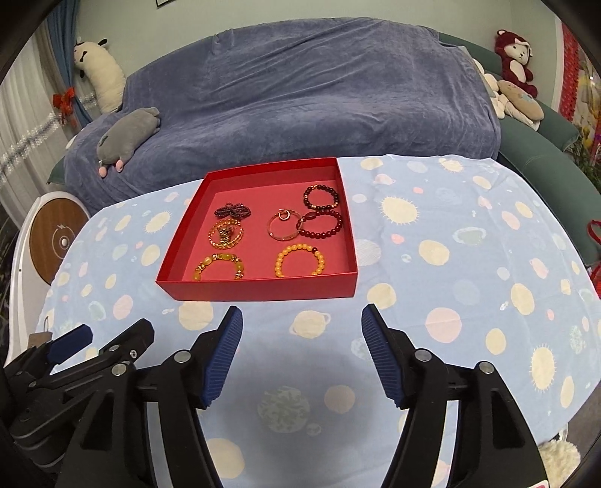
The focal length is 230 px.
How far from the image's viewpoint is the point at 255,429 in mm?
178

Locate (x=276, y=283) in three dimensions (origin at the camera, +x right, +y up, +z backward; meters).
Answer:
(-0.026, -0.032, -0.237)

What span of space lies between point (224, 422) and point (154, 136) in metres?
1.343

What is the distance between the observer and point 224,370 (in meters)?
0.086

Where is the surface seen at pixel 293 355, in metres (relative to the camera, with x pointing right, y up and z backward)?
(-0.009, -0.107, -0.227)

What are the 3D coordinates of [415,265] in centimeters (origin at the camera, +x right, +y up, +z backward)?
(14.8, -1.7, -27.7)

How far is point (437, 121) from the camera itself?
746mm

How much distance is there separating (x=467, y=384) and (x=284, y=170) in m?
0.400

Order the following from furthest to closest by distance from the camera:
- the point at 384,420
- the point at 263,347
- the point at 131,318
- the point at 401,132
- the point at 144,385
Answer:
the point at 401,132
the point at 131,318
the point at 263,347
the point at 384,420
the point at 144,385

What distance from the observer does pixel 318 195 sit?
0.387m

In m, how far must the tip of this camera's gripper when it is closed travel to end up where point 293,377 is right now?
0.122

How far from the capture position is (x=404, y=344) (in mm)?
83

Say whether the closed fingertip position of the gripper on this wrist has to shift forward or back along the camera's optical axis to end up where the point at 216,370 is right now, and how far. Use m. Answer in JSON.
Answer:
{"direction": "back", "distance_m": 0.050}

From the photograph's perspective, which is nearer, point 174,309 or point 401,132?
point 174,309

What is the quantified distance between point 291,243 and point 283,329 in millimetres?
127

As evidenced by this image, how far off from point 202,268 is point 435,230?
35.0 centimetres

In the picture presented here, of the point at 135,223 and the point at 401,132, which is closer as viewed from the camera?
the point at 135,223

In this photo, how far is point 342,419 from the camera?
178 millimetres

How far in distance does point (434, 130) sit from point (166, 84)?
150.6 cm

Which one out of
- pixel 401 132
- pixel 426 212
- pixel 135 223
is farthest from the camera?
pixel 401 132

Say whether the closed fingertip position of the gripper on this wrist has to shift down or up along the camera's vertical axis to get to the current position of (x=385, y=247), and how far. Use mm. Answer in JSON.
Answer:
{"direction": "up", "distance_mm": 43}

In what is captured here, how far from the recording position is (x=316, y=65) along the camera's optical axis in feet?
2.940

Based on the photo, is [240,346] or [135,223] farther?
[135,223]

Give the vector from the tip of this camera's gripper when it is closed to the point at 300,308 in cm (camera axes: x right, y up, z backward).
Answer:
(-0.3, -2.8, -13.1)

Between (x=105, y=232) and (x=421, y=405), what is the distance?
649mm

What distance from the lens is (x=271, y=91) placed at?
95.4 centimetres

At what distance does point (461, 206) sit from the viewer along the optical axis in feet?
1.105
